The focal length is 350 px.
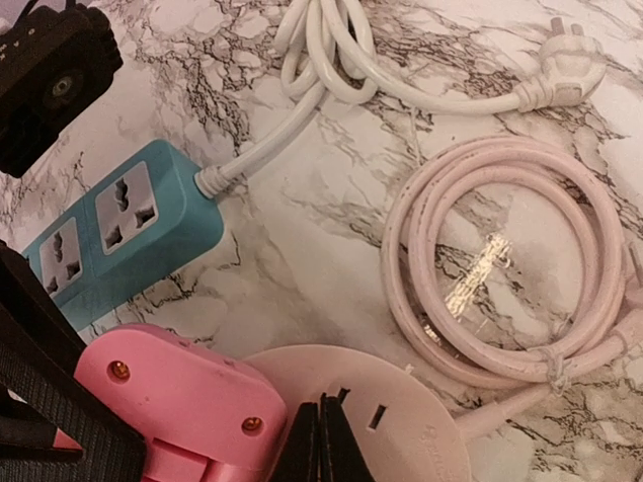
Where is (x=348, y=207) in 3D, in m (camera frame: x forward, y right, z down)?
(0.146, 0.012, -0.014)

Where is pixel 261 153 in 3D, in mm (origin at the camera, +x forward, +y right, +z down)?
(153, -27, -39)

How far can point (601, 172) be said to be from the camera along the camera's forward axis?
0.407 ft

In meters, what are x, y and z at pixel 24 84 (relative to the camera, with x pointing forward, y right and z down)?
(0.062, -0.078, -0.041)

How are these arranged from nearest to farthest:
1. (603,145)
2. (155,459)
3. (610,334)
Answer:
(155,459)
(610,334)
(603,145)

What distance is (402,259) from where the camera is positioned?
13.1cm

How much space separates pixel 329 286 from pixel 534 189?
0.318 ft

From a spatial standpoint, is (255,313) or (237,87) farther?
(237,87)

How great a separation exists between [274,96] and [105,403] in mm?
158

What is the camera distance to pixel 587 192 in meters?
0.111

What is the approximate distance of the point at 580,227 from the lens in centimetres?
11.6

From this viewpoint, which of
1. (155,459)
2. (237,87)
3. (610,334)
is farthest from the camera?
(237,87)

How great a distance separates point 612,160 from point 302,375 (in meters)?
0.167

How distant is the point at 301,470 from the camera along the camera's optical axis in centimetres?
6.1

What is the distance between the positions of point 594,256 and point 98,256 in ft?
0.686

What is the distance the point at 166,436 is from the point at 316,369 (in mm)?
48

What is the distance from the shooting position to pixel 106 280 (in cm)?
13.5

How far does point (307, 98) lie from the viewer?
15.4cm

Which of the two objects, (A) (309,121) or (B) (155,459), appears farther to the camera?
(A) (309,121)

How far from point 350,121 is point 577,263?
12.0 centimetres

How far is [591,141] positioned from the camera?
0.422ft

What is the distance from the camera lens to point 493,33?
155mm

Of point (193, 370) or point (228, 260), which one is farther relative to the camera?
point (228, 260)
